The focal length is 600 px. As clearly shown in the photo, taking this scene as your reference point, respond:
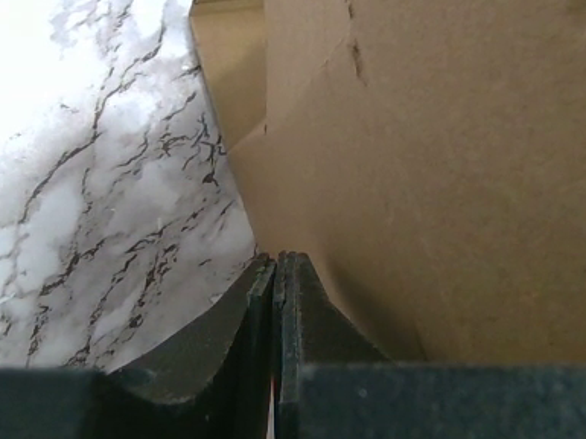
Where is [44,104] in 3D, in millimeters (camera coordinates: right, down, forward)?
(-77, -36, 186)

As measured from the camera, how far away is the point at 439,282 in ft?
0.334

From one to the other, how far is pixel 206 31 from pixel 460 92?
146mm

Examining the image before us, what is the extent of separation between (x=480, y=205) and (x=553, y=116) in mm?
20

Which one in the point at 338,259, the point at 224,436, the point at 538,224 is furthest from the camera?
the point at 338,259

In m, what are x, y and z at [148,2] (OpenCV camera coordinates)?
(-0.051, -0.077, 0.209)

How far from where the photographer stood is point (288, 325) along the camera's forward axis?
0.322 ft

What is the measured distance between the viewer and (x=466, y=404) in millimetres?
33

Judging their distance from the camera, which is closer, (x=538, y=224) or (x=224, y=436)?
(x=224, y=436)

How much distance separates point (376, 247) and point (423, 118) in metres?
0.034

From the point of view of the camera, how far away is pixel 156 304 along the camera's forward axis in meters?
0.195

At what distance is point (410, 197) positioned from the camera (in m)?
0.104

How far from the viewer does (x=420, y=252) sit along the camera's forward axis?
10.6 cm

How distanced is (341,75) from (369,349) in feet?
0.187

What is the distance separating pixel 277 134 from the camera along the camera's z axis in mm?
163

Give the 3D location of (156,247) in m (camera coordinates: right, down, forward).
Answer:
(-0.045, 0.009, 0.198)

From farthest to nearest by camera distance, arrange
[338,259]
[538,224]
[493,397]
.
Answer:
[338,259], [538,224], [493,397]

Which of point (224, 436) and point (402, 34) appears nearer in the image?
point (224, 436)

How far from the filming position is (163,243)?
19.9cm

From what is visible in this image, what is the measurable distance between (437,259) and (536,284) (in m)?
0.023

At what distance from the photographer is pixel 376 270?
12.3cm

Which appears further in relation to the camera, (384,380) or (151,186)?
(151,186)

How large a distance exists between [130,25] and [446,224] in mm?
151
